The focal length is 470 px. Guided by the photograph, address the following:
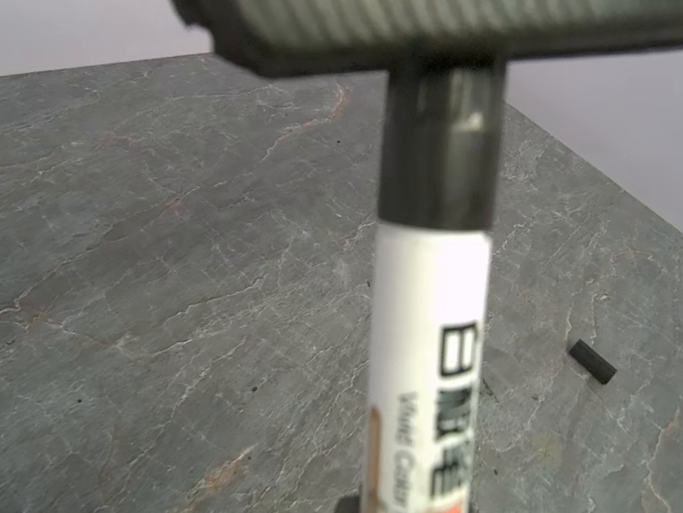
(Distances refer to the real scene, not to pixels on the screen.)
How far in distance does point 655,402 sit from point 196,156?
422 millimetres

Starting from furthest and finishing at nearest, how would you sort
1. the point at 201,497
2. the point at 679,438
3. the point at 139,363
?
the point at 679,438 → the point at 139,363 → the point at 201,497

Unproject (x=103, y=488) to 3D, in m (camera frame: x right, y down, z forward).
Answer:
(-0.117, 0.109, 0.253)

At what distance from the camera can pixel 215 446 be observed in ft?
0.896

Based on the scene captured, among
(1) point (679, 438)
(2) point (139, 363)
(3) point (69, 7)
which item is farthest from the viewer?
(3) point (69, 7)

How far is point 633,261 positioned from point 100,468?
0.467 metres

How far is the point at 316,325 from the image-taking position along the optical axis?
33.6 cm

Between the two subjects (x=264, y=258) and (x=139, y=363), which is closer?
(x=139, y=363)

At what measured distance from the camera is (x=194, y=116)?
0.472 meters

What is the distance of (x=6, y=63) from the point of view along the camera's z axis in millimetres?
460

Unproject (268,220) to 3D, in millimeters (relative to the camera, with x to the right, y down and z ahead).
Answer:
(-57, -28, 397)

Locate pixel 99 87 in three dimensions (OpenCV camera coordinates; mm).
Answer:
(-226, -150, 476)

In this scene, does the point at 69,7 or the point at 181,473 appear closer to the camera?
the point at 181,473

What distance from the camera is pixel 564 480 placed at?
289mm

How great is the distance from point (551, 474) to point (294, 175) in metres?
0.305

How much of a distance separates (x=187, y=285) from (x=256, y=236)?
2.64 inches

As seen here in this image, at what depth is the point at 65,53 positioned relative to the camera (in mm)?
481

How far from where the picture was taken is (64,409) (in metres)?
0.276

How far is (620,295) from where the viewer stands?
1.348ft

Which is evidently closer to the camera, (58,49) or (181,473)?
(181,473)

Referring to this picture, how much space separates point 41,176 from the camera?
387mm

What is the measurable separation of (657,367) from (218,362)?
33.9 centimetres

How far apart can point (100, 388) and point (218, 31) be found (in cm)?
28.8
